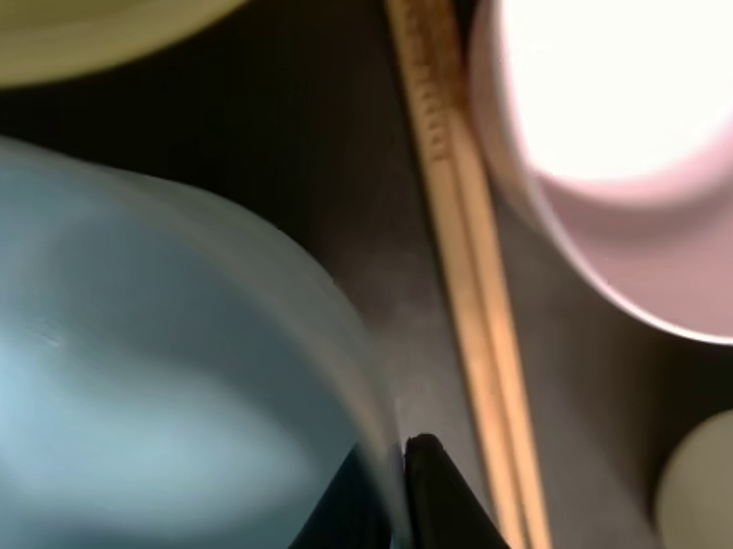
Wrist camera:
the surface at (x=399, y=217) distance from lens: 14.1 centimetres.
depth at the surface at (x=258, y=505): 13.3 centimetres.
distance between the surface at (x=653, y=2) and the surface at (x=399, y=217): 8.6 centimetres.
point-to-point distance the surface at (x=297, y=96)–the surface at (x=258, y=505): 9.7 centimetres.
